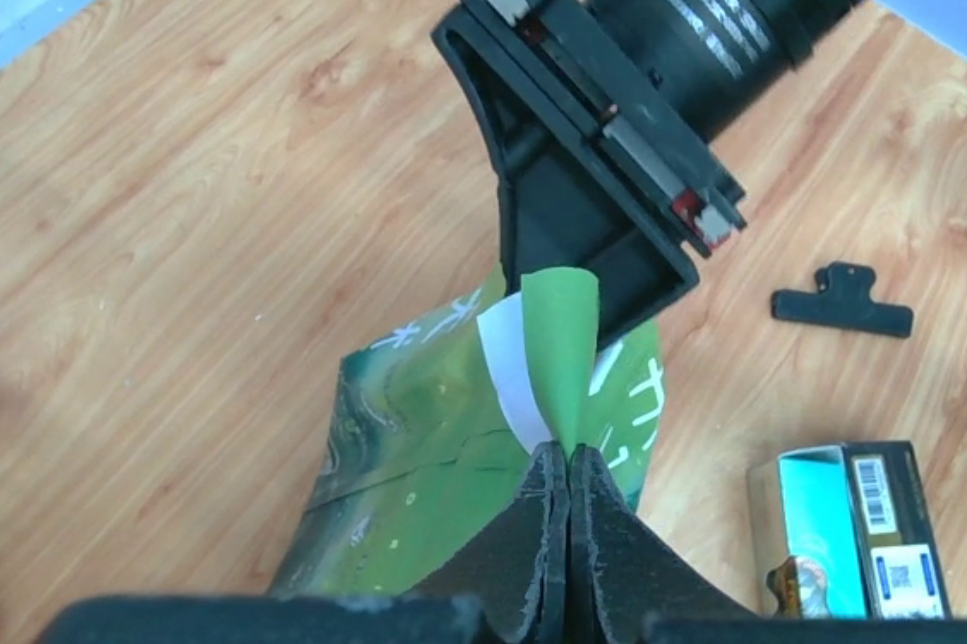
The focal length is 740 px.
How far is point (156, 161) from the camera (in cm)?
45.9
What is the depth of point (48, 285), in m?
0.423
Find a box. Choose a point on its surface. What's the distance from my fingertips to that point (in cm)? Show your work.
Where the fingertips would meet: at (568, 459), depth: about 14.9 cm
Box: at (847, 560), depth: about 40.5 cm
Ahead = object depth - fingertip depth = 40.5 - 14.9 = 25.6 cm
Right of the fingertips: about 15.1 cm
Down from the fingertips: about 8.6 cm
Straight-line distance = sqrt(ahead^2 + right^2 + down^2) = sqrt(25.6^2 + 15.1^2 + 8.6^2) = 30.9 cm
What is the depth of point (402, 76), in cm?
51.2
